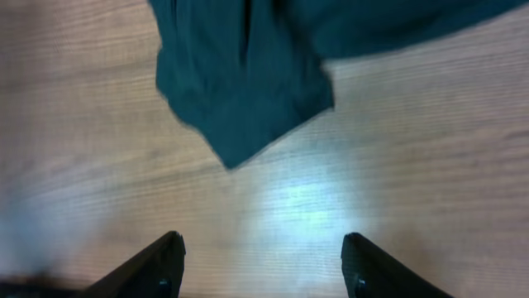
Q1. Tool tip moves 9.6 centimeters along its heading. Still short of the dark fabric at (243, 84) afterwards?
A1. Yes.

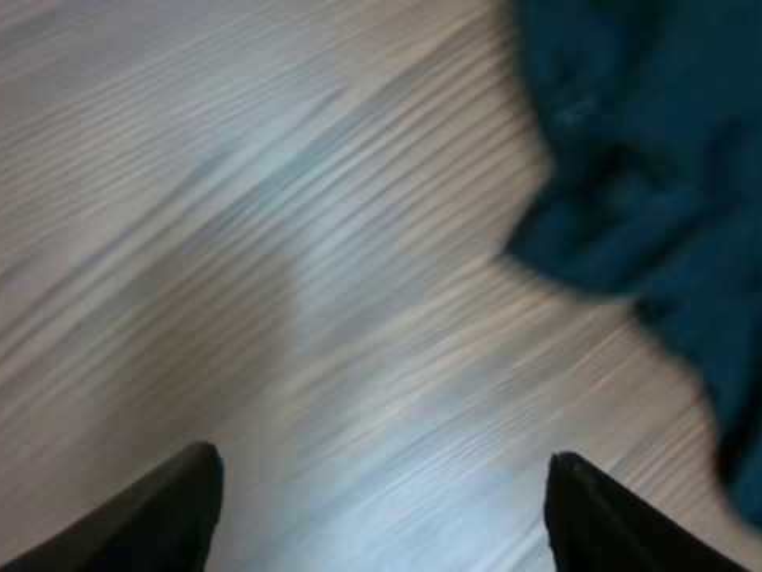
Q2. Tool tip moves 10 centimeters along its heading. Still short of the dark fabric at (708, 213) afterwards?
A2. Yes.

